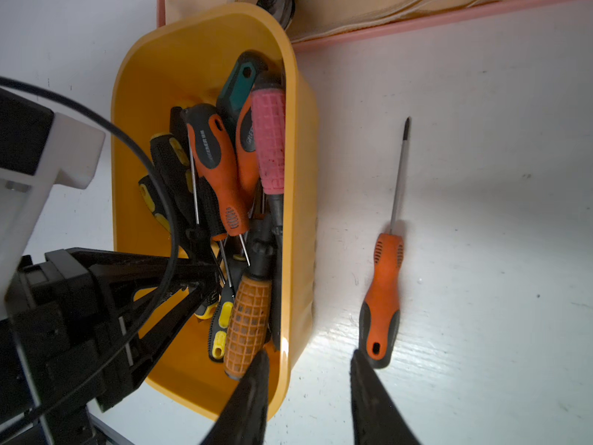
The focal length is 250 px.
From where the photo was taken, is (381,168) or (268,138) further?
(381,168)

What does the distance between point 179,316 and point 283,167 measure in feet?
0.361

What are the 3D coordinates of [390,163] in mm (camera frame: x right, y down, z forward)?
(65, -38, 170)

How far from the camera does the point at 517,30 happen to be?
13.5cm

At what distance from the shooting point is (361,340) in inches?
6.54

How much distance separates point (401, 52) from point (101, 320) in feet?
0.731

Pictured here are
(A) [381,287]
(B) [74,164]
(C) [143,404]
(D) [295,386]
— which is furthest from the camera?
(C) [143,404]

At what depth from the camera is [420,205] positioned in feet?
0.536

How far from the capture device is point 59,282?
0.112 m

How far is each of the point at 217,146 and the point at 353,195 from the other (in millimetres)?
101

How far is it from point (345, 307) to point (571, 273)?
133 mm

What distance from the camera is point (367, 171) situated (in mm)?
177

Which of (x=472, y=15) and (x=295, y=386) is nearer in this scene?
(x=472, y=15)

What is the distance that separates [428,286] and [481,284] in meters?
0.030

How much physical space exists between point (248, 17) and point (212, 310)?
0.195 m

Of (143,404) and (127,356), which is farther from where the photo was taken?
(143,404)

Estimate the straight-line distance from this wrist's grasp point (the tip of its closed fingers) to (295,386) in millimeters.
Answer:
148

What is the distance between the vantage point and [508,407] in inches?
5.88

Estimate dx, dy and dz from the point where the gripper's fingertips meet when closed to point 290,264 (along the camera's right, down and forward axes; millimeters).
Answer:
(-7, -28, 42)

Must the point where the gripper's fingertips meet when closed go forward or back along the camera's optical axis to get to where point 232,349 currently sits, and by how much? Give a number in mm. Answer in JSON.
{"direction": "forward", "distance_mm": 72}

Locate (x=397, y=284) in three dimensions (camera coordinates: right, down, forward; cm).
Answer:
(6.7, 3.8, 16.3)

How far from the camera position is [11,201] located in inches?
3.72

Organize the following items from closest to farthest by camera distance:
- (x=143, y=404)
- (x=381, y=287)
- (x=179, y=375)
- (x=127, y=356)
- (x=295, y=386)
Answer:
(x=127, y=356)
(x=381, y=287)
(x=179, y=375)
(x=295, y=386)
(x=143, y=404)

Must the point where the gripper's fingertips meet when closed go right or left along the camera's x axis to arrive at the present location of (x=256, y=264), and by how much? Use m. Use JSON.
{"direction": "left", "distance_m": 0.031}

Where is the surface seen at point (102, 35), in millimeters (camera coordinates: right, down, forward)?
(-232, -210, 306)

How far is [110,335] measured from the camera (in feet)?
0.398

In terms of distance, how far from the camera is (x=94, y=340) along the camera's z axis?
11.5 centimetres
